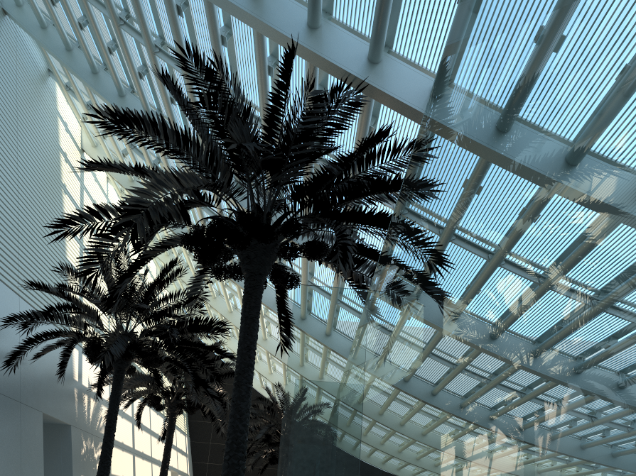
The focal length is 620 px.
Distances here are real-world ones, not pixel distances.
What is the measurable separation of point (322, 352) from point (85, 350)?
403 inches

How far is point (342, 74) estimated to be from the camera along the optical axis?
341 inches

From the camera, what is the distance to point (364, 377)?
154 inches

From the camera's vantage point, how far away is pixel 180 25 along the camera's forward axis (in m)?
11.2

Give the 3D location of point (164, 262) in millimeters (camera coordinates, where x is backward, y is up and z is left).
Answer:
(-27060, -1068, 6671)

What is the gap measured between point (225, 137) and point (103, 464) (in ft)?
26.9

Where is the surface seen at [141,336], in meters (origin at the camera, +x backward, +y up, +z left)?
(-13.15, -2.12, 3.80)

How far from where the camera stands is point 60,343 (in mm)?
13763

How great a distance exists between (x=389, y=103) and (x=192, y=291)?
4094 millimetres

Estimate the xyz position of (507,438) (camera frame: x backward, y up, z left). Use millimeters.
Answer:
(-1057, -353, -336)

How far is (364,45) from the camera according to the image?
28.7 ft

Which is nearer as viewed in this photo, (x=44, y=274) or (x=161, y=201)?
(x=161, y=201)

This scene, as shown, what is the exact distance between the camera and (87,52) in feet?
50.5

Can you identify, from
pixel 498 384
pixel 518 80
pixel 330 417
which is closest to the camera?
pixel 498 384

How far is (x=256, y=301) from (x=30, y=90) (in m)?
13.3

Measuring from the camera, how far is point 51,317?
1238cm

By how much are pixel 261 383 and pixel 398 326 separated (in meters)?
34.3

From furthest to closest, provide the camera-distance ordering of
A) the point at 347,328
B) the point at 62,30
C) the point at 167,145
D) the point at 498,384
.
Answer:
the point at 62,30 > the point at 167,145 > the point at 347,328 > the point at 498,384

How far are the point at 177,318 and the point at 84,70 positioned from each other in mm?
7050

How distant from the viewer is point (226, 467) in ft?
22.1

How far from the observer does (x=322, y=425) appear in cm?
376

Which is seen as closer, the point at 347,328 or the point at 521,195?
the point at 521,195

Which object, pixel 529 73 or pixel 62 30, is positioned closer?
pixel 529 73
